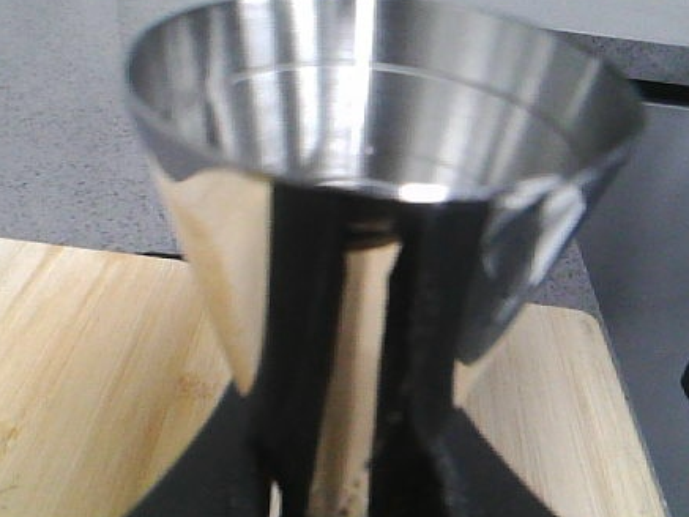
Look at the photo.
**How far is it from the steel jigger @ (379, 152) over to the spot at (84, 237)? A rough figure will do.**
28 centimetres

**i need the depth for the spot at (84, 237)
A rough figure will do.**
37 centimetres

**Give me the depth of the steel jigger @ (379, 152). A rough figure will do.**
12 centimetres

